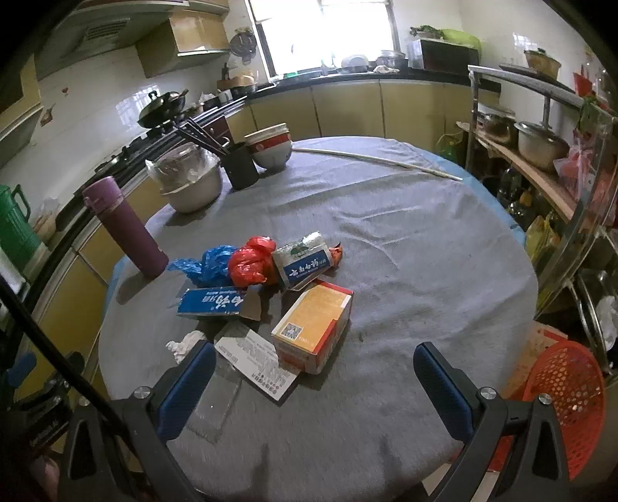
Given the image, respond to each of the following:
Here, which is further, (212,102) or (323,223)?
(212,102)

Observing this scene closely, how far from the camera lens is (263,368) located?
227 millimetres

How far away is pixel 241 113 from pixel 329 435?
5.202 ft

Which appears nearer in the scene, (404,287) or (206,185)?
(404,287)

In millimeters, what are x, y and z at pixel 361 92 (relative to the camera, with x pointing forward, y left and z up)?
(1135, -306, 1088)

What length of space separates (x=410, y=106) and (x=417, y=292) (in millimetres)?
1454

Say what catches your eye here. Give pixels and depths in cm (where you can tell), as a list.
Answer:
- red basket [564,397]
- table [425,239]: 32.0 cm

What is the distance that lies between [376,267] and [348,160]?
35.3cm

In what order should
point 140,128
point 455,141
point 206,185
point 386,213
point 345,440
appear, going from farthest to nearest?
point 455,141, point 140,128, point 206,185, point 386,213, point 345,440

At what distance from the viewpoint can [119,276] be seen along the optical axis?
0.428 m

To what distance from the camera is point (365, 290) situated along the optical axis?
0.938 feet

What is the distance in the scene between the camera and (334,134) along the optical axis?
4.510 feet

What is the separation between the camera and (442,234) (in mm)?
320

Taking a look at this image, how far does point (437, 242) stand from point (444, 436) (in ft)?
0.848

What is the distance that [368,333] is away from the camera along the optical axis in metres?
0.249

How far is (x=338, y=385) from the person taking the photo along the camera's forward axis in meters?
0.218

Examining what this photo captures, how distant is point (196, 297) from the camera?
0.867 ft

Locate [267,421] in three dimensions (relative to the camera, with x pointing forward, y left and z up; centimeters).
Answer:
(20.3, 4.5, -15.4)
